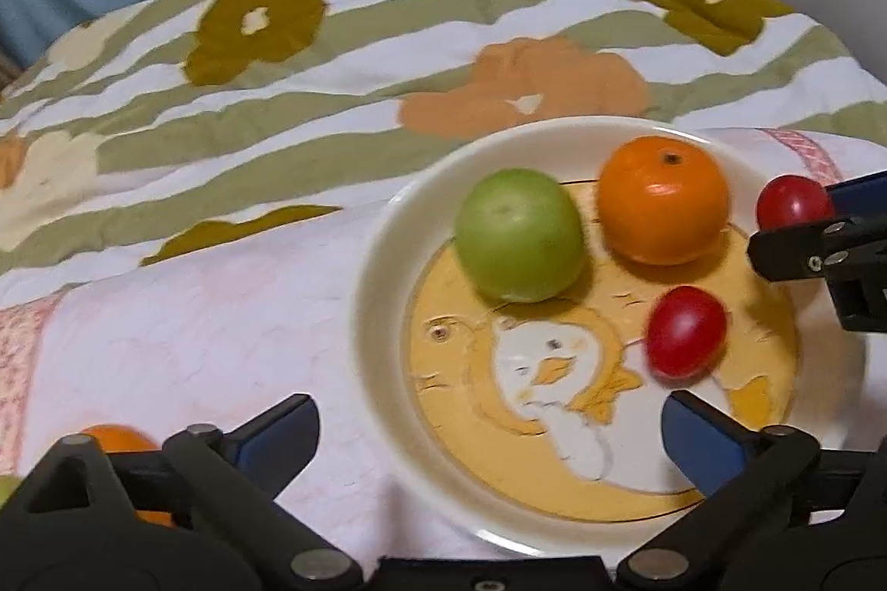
From the viewpoint of the camera, is the small orange at (662, 196) to the right or left of the green apple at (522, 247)?
right
Is the green apple narrow enough to fit in a gripper that opens to 3 inches?
yes
